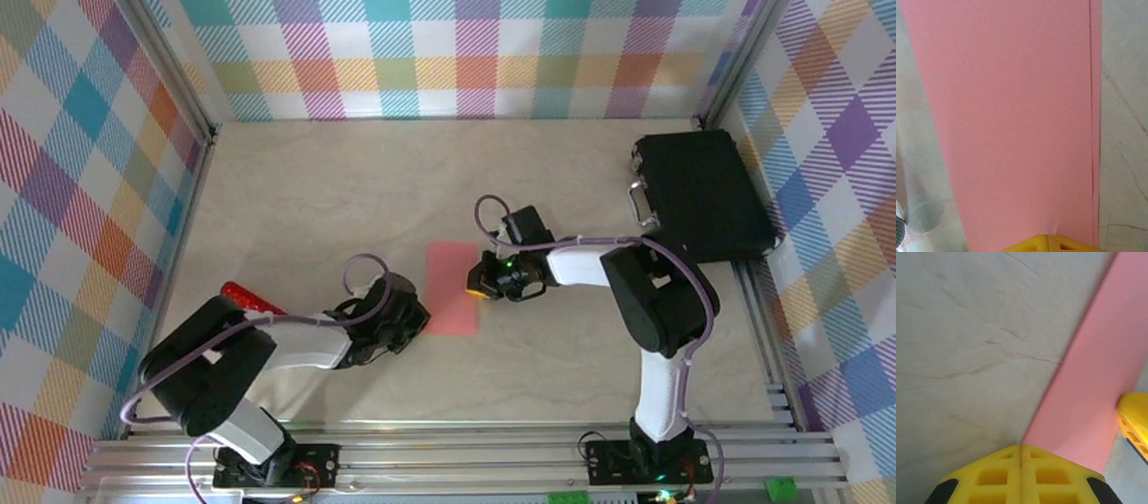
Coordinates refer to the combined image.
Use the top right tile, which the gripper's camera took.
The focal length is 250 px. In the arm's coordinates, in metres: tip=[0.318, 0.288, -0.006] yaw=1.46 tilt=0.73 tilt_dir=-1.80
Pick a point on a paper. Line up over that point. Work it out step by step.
Paper: at (1012, 115)
Where the gripper would land: (1051, 248)
Offset right in the image ≈ -0.012 m
Offset up in the image ≈ 0.049 m
Image right, in the arm's axes = (cos(yaw), sin(yaw)) = (cos(1.46), sin(1.46)) = (0.111, 0.994)
Image up, in the arm's axes = (-sin(yaw), cos(yaw)) = (-0.994, 0.111)
Move = offset right × image right + offset up × image up = -0.012 × (0.111, 0.994) + 0.049 × (-0.994, 0.111) = (-0.050, -0.006) m
New position = tip + move = (0.318, 0.288) + (-0.050, -0.006) = (0.268, 0.282) m
Length of the move = √((-0.050)² + (-0.006)²) = 0.050 m
Lined up before the move (within 0.02 m)? 0.050 ≥ 0.02, so no
